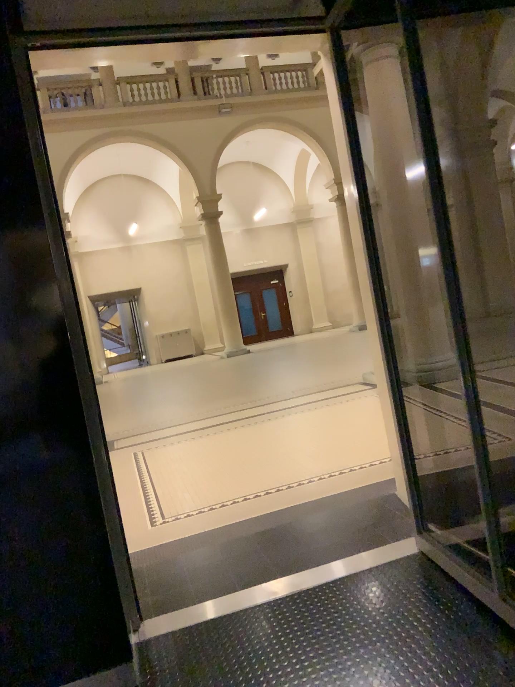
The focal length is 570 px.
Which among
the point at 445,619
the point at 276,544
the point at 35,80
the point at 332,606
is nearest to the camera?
the point at 445,619

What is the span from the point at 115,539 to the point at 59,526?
24cm

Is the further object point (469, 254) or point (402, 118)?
point (402, 118)

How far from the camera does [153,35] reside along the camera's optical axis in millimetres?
2445

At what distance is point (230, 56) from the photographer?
2.92m

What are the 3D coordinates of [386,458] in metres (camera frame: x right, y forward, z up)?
(0.94, 4.13, -0.89)

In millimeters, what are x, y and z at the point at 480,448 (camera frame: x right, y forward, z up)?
(801, 2043, -401)

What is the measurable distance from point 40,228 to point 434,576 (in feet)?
7.05

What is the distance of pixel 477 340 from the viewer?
6.62 feet

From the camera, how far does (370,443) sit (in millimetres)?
4590

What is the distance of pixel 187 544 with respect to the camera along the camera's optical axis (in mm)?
3201

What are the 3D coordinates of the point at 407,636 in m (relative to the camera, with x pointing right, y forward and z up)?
(0.56, 2.11, -1.11)

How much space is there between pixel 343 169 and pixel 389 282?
575mm

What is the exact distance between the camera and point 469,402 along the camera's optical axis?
2.01 meters

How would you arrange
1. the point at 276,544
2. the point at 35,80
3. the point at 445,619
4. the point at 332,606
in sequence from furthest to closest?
the point at 276,544 → the point at 35,80 → the point at 332,606 → the point at 445,619

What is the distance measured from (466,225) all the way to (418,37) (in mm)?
663

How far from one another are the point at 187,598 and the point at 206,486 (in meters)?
1.72

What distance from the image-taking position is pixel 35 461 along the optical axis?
1.99m

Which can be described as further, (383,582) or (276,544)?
(276,544)

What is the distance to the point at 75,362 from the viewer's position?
2.07m

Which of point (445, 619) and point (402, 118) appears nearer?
point (445, 619)

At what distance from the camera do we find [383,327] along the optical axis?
2748mm

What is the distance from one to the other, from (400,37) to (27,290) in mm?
1576
